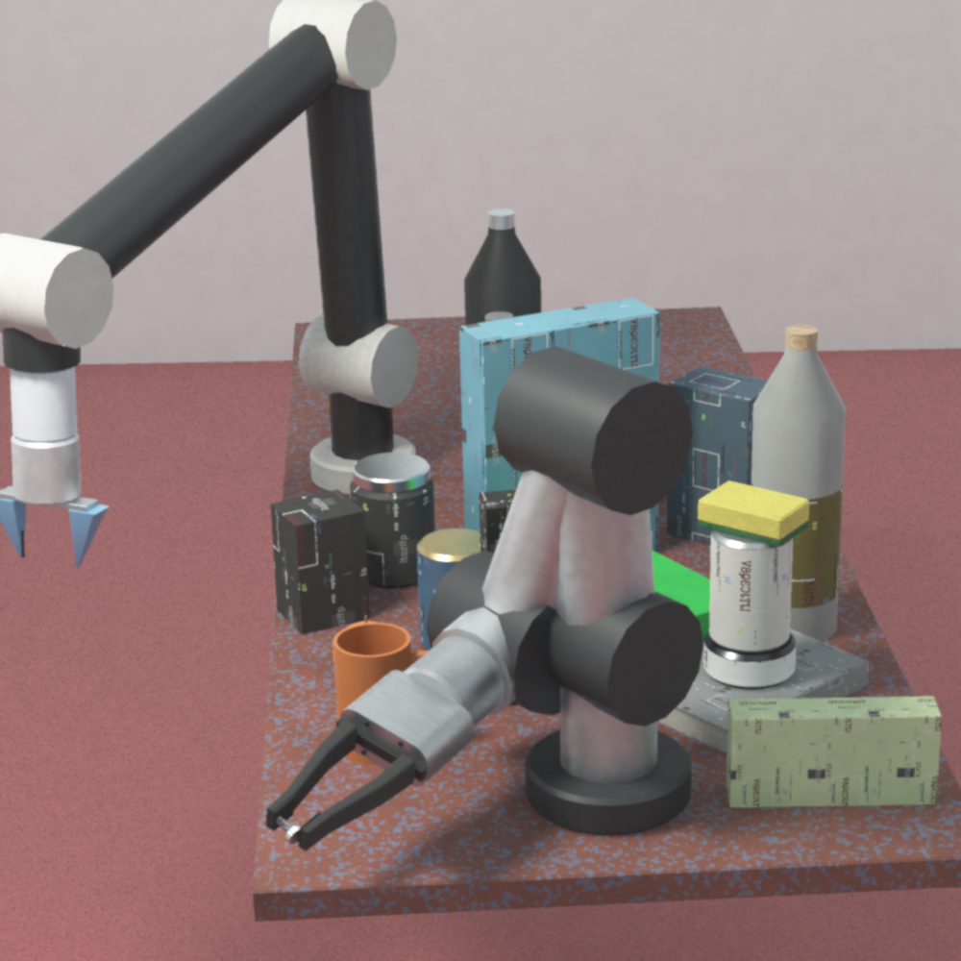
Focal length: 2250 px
how far the jar @ <394, 514> from the bolt @ <291, 831>
Answer in m. Leave out the unit.
0.6
What distance separates the surface at <826, 618> from the camera (m)? Leave out the unit.
2.2
Taking the bolt @ <291, 831> as the closer one, how much farther is the sponge @ <753, 513> (m)? Leave out the unit.
0.3
